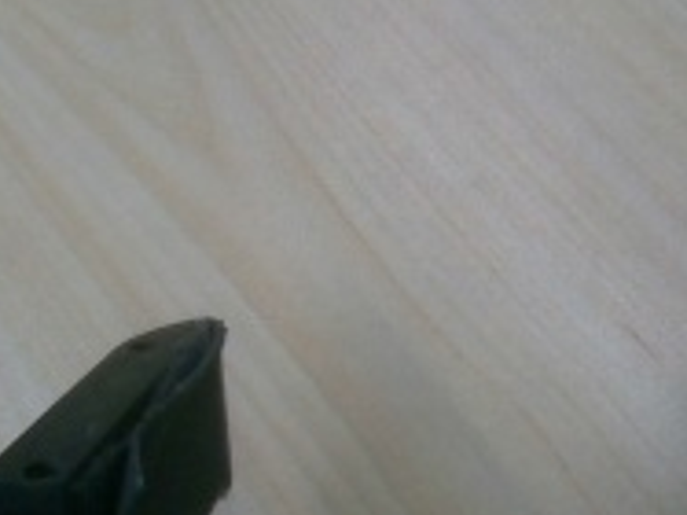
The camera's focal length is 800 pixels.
Input: So which is further, the spot at 376,53 or the spot at 472,432?
Options: the spot at 472,432 | the spot at 376,53
Output: the spot at 376,53
Input: i need the depth for the spot at 178,432
Options: 0.134 m | 0.049 m | 0.030 m | 0.081 m
Output: 0.081 m
Input: How far away from the viewer does the spot at 596,248 sit?
Options: 0.083 m | 0.124 m | 0.185 m
Output: 0.124 m
Input: Please tell me the depth of the spot at 534,178 as seen from the camera.
Options: 0.130 m | 0.062 m | 0.271 m
Output: 0.130 m
